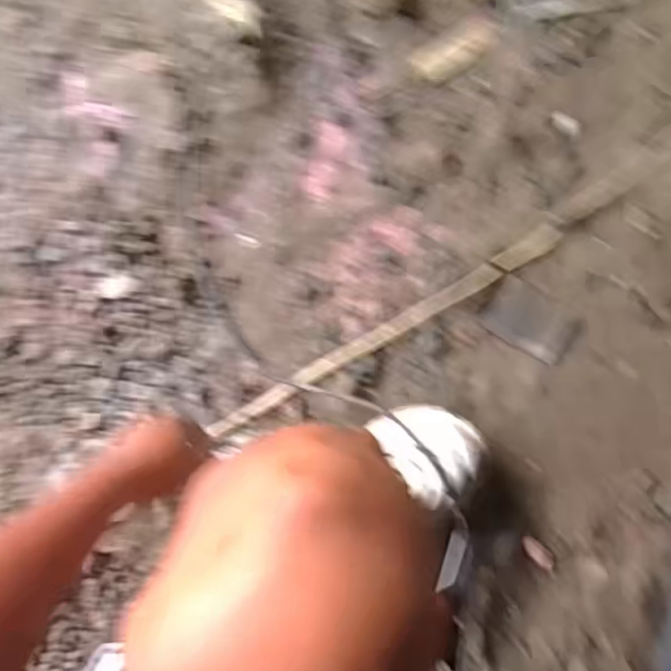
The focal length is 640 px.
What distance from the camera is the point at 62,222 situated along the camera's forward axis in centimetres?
83.7

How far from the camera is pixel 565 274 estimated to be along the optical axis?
30.77 inches

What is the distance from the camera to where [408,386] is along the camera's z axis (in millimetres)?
777

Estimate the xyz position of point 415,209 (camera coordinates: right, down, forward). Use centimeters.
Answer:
(10.1, -16.0, 80.3)

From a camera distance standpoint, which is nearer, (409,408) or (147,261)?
(409,408)

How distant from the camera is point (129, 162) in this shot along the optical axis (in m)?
0.830

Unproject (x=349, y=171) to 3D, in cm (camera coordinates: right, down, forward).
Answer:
(1.8, -21.1, 81.4)

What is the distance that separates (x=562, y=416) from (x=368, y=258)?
297 millimetres

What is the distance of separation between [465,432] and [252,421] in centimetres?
25.6

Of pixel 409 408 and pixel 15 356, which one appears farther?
pixel 15 356

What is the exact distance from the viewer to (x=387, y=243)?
0.802 metres

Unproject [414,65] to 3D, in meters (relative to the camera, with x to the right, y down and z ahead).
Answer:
(0.100, -0.342, 0.798)

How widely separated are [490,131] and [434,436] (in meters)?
0.375

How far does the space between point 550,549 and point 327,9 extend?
71.8 cm

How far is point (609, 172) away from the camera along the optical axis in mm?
766

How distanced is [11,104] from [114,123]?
0.154 meters

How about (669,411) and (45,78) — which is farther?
(45,78)

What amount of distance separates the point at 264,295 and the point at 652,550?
0.542 metres

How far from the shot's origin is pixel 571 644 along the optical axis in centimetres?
75.2

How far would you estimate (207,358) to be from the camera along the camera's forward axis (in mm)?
800

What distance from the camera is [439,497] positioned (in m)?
0.695
